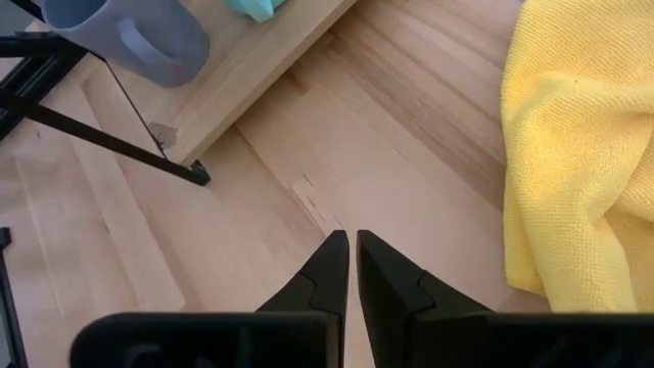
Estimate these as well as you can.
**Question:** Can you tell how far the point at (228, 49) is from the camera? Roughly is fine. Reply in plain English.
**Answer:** Maybe 316 mm.

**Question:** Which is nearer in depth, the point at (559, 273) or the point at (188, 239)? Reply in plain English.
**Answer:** I'd say the point at (559, 273).

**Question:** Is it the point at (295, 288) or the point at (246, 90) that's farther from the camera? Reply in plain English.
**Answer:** The point at (246, 90) is more distant.

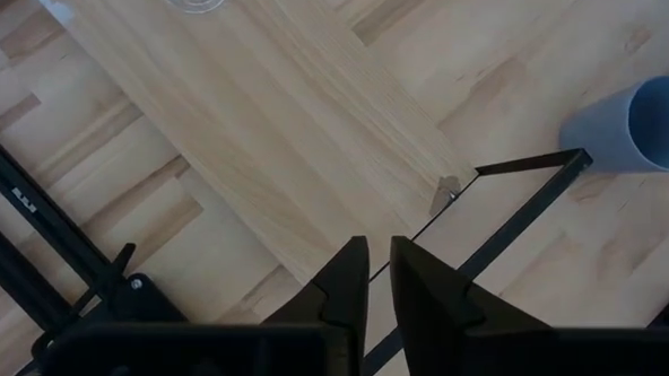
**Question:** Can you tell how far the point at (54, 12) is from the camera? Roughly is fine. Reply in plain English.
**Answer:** Maybe 330 mm.

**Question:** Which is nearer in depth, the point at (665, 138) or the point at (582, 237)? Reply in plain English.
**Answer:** I'd say the point at (665, 138).

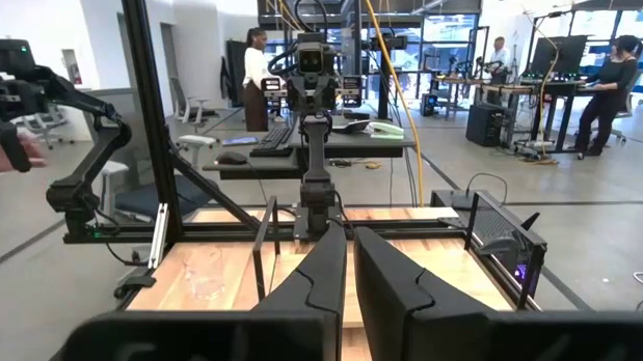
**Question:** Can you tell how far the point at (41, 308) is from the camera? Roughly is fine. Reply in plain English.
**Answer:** Maybe 1889 mm.

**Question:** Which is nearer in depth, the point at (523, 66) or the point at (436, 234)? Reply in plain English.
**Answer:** I'd say the point at (436, 234).

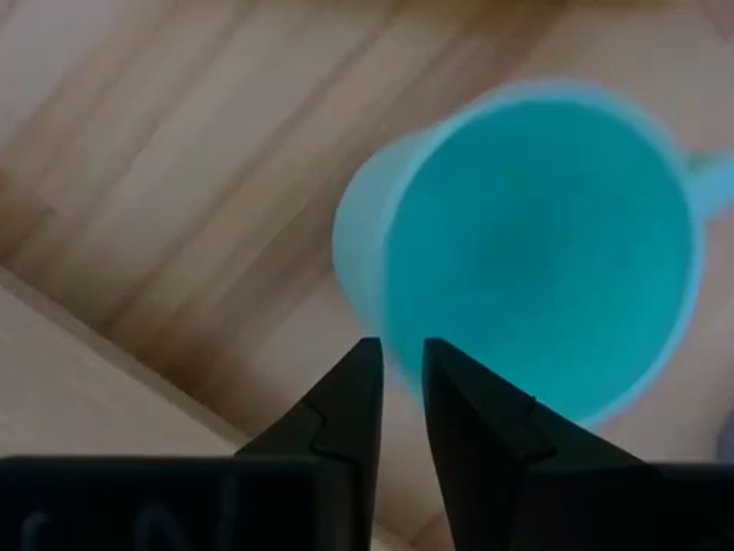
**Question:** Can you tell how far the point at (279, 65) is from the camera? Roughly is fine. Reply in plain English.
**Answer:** Maybe 180 mm.

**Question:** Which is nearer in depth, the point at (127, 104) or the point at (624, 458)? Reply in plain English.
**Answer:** I'd say the point at (624, 458).

